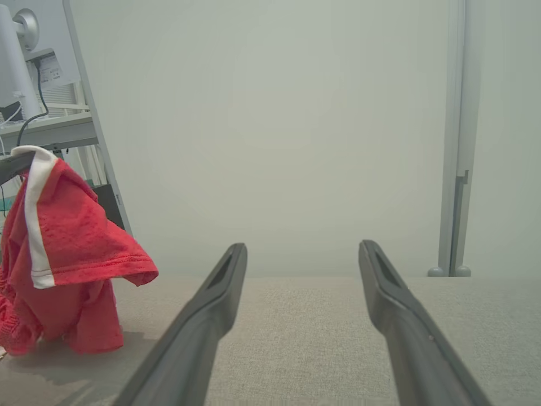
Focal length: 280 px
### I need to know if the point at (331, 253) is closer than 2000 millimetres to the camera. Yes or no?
yes

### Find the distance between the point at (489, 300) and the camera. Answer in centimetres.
35.9

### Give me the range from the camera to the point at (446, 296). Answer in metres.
0.381

